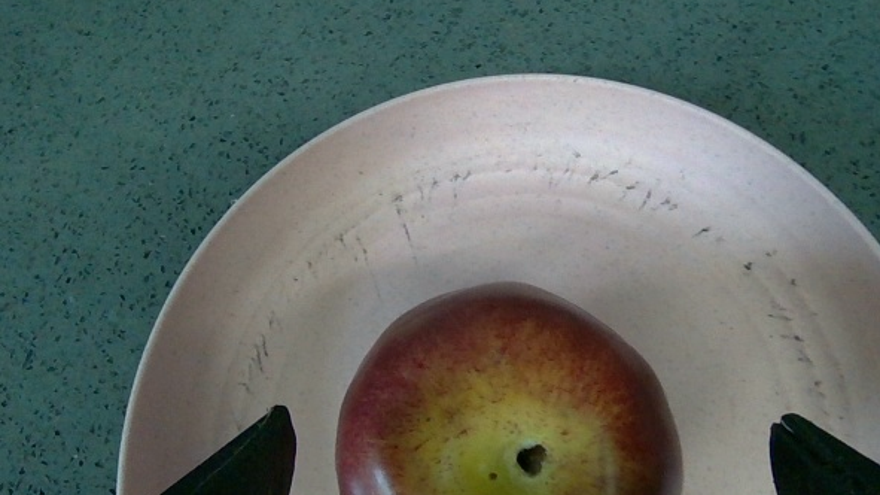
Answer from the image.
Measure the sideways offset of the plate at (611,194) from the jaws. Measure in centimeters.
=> Right by 3.8 centimeters
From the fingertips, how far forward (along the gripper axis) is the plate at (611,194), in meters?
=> Approx. 0.118 meters
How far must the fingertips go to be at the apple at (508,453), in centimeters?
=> Approx. 1.0 centimeters
